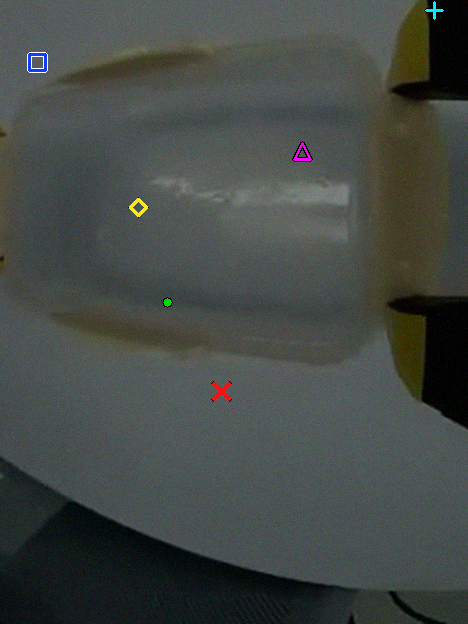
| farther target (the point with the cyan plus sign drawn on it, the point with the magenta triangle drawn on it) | the point with the magenta triangle drawn on it |
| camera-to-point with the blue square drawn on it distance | 9.9 in |
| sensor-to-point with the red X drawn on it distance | 9.3 in |
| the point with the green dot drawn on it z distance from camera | 8.3 in |
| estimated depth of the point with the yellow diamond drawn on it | 8.0 in |
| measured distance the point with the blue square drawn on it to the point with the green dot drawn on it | 8.9 in |
